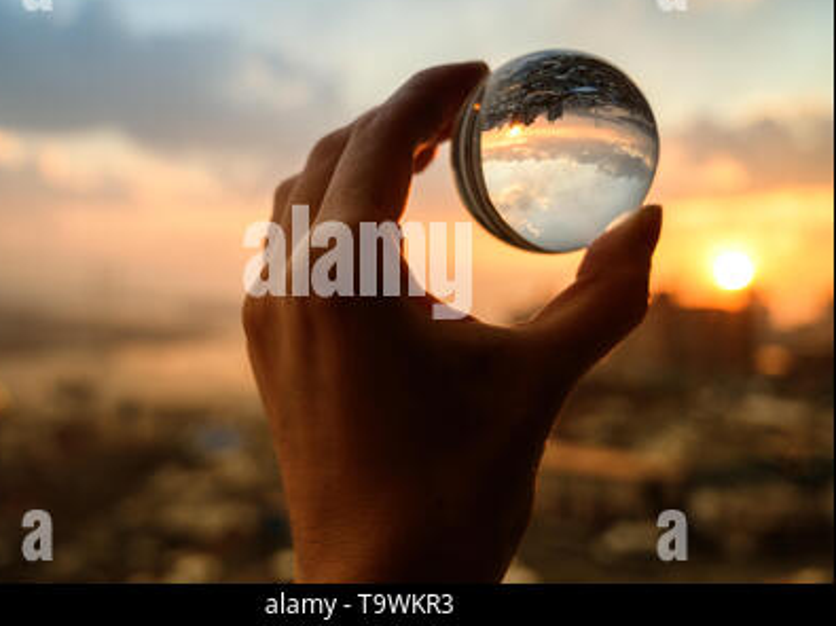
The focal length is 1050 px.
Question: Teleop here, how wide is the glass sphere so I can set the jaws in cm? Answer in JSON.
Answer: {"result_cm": 6.1}

